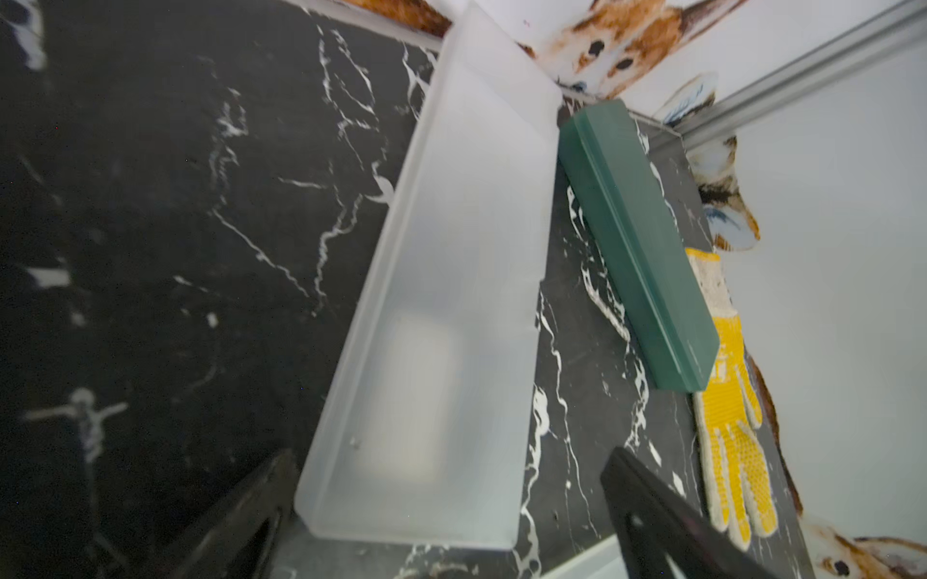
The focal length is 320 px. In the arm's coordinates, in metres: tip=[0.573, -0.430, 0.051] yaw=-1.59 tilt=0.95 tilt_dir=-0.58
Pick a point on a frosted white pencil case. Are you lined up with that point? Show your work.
Frosted white pencil case: pixel (436, 310)
Spot straight below the gripper: (410, 451)
Gap right in the image ≈ 0.007 m
Gap up in the image ≈ 0.048 m
Image right, in the arm's axes = (cos(yaw), sin(yaw)) = (cos(-1.59), sin(-1.59)) = (-0.019, -1.000)
Image up, in the arm's axes = (-sin(yaw), cos(yaw)) = (1.000, -0.019)
Move = gap right * image right + gap up * image up = 0.007 * (-0.019, -1.000) + 0.048 * (1.000, -0.019) = (0.048, -0.008) m
Goal = tip + move = (0.573, -0.430) + (0.048, -0.008) = (0.621, -0.438) m
Distance to move = sqrt(0.048^2 + (-0.008)^2) = 0.049 m
Lined up (within 0.02 m)? 0.049 >= 0.02, so no
